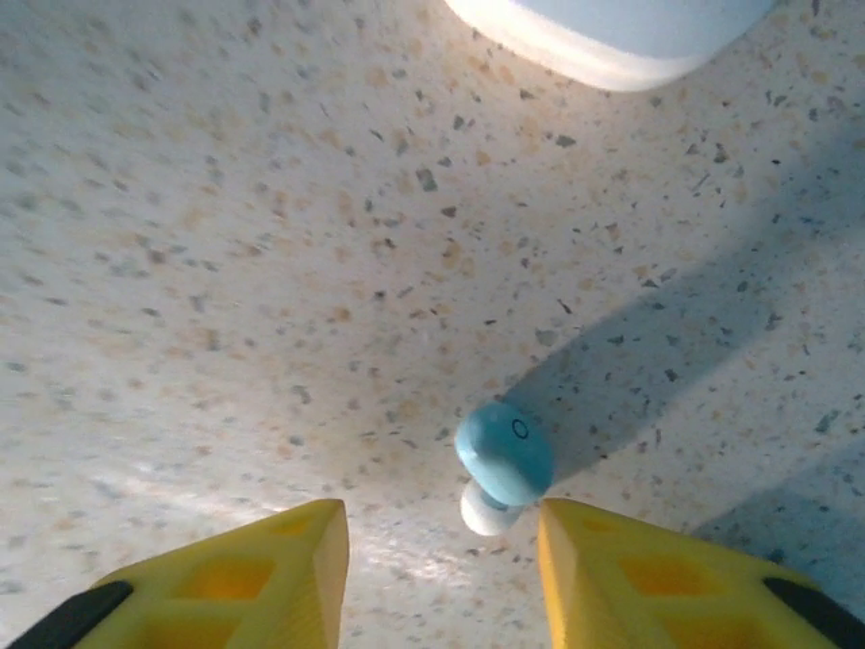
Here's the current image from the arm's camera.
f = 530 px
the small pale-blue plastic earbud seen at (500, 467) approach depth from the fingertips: 12 mm.
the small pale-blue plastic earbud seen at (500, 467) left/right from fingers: Right: 11 mm.
